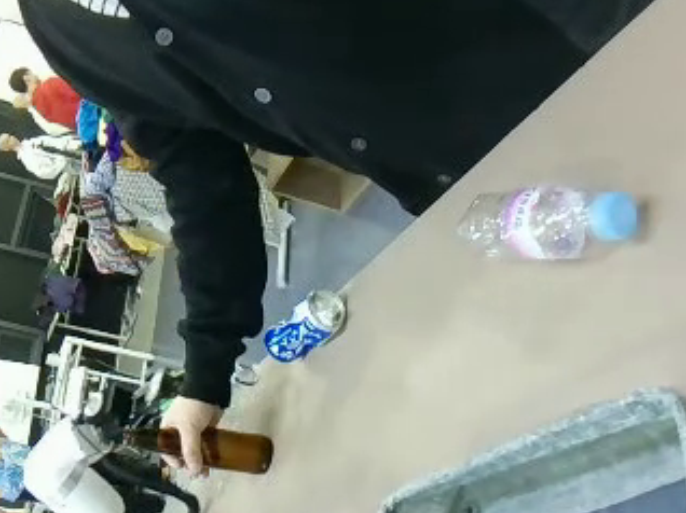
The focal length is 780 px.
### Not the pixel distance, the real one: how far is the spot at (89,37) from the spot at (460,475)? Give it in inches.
20 inches

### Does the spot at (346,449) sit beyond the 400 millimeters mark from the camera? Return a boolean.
true

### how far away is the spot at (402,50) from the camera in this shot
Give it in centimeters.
64 centimeters

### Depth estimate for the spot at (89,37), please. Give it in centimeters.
68 centimeters

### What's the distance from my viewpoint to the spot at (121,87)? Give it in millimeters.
750 millimeters

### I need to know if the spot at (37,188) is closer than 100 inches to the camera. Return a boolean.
false

